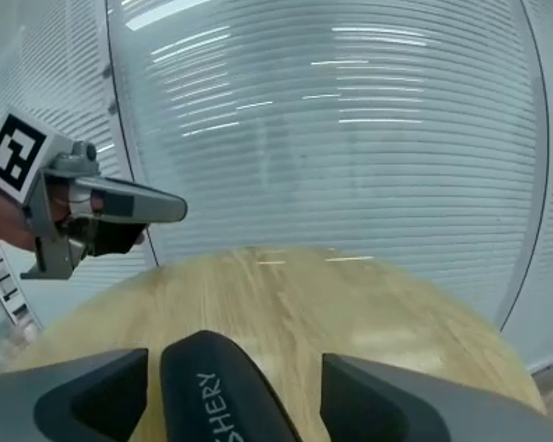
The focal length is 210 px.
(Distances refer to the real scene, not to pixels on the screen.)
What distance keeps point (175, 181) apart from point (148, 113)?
0.588ft

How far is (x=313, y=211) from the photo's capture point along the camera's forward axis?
18.47 inches

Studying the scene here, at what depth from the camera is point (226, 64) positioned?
0.39 meters

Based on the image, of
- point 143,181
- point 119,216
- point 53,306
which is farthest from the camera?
point 53,306

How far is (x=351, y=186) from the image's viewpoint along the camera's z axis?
44.9 cm

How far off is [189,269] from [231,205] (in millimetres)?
177

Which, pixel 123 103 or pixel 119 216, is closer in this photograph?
pixel 119 216

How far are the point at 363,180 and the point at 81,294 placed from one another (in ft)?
3.51

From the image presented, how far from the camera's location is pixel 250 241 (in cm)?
50.0

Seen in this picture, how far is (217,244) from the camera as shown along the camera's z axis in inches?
19.98

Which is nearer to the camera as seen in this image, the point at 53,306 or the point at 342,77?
the point at 342,77

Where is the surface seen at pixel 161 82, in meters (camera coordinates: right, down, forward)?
(-0.243, -0.327, 0.402)

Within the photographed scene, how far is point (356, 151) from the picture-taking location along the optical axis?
0.43 meters

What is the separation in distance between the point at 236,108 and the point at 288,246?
31.5 centimetres

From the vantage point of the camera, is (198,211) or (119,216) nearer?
(119,216)

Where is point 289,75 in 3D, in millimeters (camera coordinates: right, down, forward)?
(36, -288, 395)

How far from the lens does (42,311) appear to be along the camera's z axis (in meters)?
0.71

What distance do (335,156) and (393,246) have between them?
0.786ft

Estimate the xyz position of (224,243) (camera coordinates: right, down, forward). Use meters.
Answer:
(-0.127, 0.054, 0.505)

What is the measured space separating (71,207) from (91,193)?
0.03 metres

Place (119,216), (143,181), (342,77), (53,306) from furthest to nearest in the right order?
(53,306) > (143,181) > (342,77) > (119,216)

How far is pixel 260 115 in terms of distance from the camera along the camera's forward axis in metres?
0.42

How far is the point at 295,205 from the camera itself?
1.536 ft
